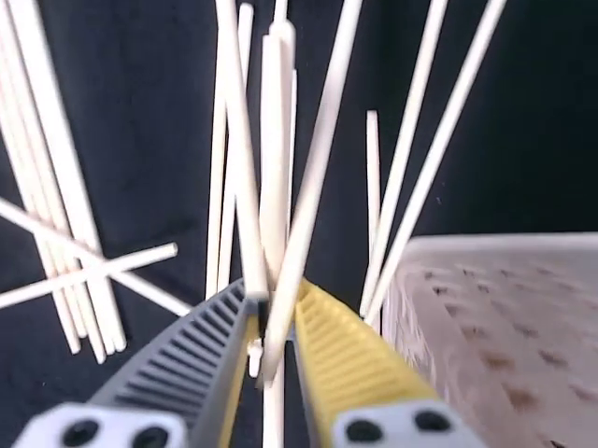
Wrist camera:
[request] Give me the depth of pixel x=160, y=280. Answer in metres. Roughly is fine. Number only.
[reply] 0.24
[request] closer one? pixel x=234, y=304 / pixel x=192, y=76
[reply] pixel x=234, y=304
[request] Please tell me the depth of pixel x=550, y=179 as seen from the camera. Answer in metres. Roughly is fine. Number only.
[reply] 0.22
[request] Determine whether pixel x=37, y=384 is positioned farther from the camera than pixel x=201, y=338. Answer yes or no.
[reply] yes
[request] How far into the scene is pixel x=137, y=337, counting from the camera? Answer in metres. Roughly is fine. Number only.
[reply] 0.25
[request] What's the length of the vector from pixel x=234, y=304 to pixel x=550, y=179? Answer in metres. Roughly is fine. Number only.
[reply] 0.18
